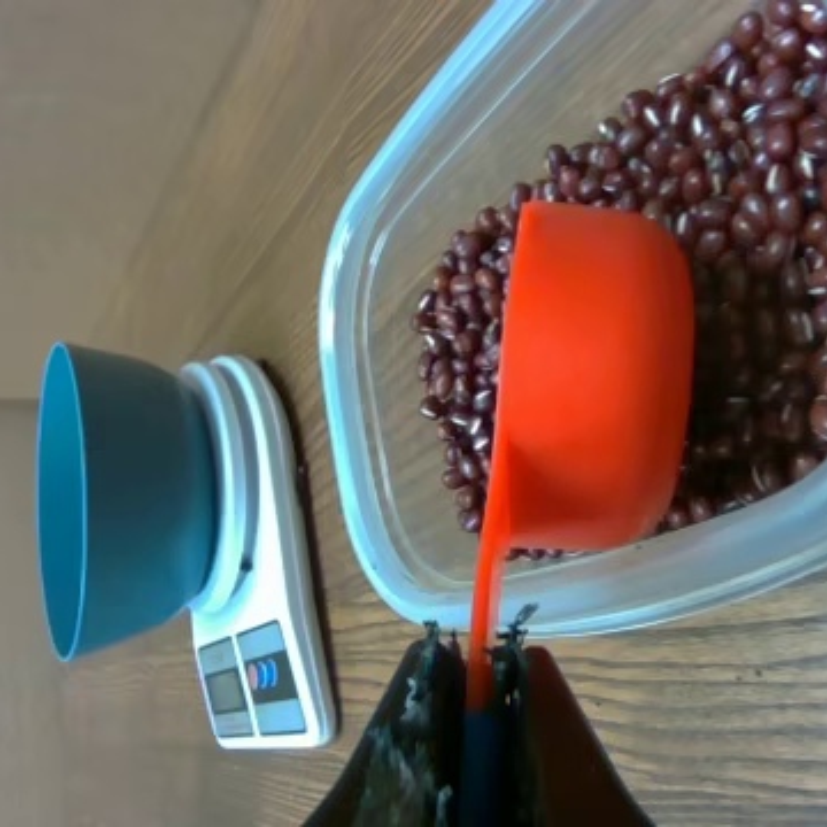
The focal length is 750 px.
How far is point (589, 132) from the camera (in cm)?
17.2
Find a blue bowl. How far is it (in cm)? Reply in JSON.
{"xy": [125, 455], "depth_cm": 34.3}
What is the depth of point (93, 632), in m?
0.347
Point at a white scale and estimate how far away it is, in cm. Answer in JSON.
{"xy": [258, 632], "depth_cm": 38.5}
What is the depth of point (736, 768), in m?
0.188
